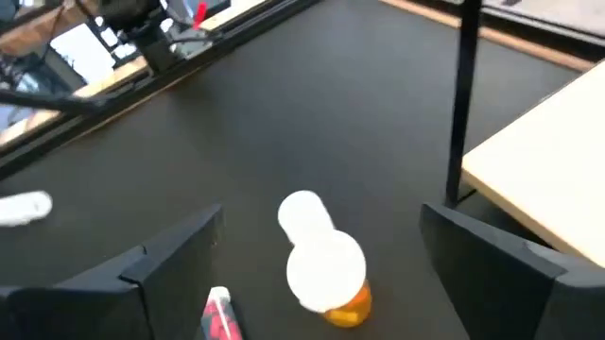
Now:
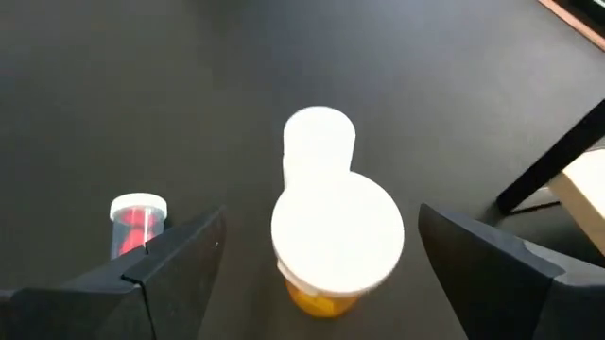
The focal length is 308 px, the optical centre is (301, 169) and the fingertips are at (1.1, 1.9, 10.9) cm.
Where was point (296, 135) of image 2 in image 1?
[288, 216]
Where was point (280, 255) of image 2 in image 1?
[298, 297]
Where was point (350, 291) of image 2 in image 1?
[347, 302]
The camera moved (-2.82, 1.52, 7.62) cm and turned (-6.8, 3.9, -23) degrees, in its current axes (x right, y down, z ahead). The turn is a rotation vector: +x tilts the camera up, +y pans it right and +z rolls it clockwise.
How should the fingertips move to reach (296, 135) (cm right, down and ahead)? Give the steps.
Same point in image 1: (288, 216)
Lens distortion: small
Without the rotation = (288, 216) rotated by (6.8, -3.9, 23) degrees = (258, 167)
Disparity in x = 258 − 296 = -38 px
Pixels from centre = 258 − 301 = -43 px
Depth = (focal length × move right − pixels from centre × move ahead) ÷ disparity = (308 × (-2.82) − (-43) × 7.62) ÷ (-38) = (-868.56 − (-327.66)) ÷ (-38) = -540.9 ÷ (-38) = 14.2 cm
Right of the camera = (x − centre x) × depth ÷ focal length = (296 − 301) × 14.2 ÷ 308 = -0.2 cm
Down from the camera = (y − centre y) × depth ÷ focal length = (135 − 169) × 14.2 ÷ 308 = -1.6 cm
Offset = (right, down, depth) − fingertips = (-0.2, -1.6, 14.2) − (1.1, 1.9, 10.9) = (-1.3, -3.5, 3.3) cm
Would the fingertips close on that exact spot? no
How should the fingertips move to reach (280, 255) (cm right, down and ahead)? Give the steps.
Same point in image 1: (298, 297)
Lens distortion: small
Without the rotation = (298, 297) rotated by (6.8, -3.9, 23) degrees = (237, 243)
Disparity in x = 237 − 280 = -43 px
Pixels from centre = 237 − 301 = -64 px
Depth = (focal length × move right − pixels from centre × move ahead) ÷ disparity = (308 × (-2.82) − (-64) × 7.62) ÷ (-43) = (-868.56 − (-487.68)) ÷ (-43) = -380.88 ÷ (-43) = 8.9 cm
Right of the camera = (x − centre x) × depth ÷ focal length = (280 − 301) × 8.9 ÷ 308 = -0.6 cm
Down from the camera = (y − centre y) × depth ÷ focal length = (255 − 169) × 8.9 ÷ 308 = 2.5 cm
Offset = (right, down, depth) − fingertips = (-0.6, 2.5, 8.9) − (1.1, 1.9, 10.9) = (-1.7, 0.6, -2.0) cm
Would the fingertips close on that exact spot? yes
